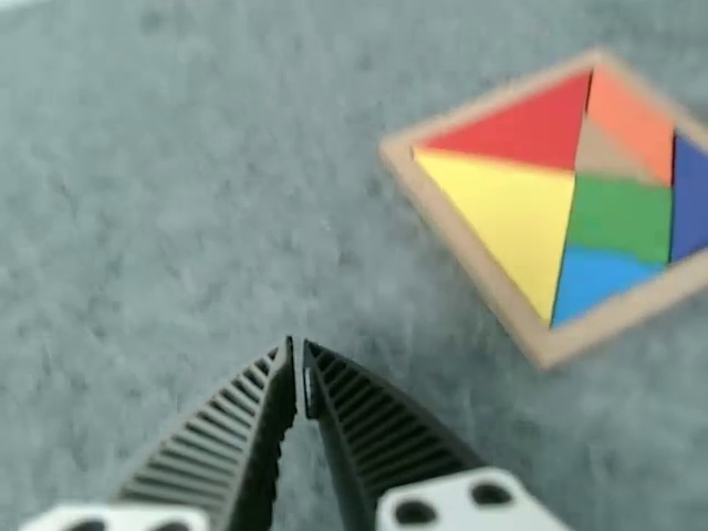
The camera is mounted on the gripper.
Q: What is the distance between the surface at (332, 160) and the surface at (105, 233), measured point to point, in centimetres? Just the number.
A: 9.8
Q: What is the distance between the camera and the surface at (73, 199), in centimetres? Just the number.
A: 21.8
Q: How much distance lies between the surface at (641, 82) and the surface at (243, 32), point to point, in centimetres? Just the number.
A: 18.6
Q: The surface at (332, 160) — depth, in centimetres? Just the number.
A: 20.9
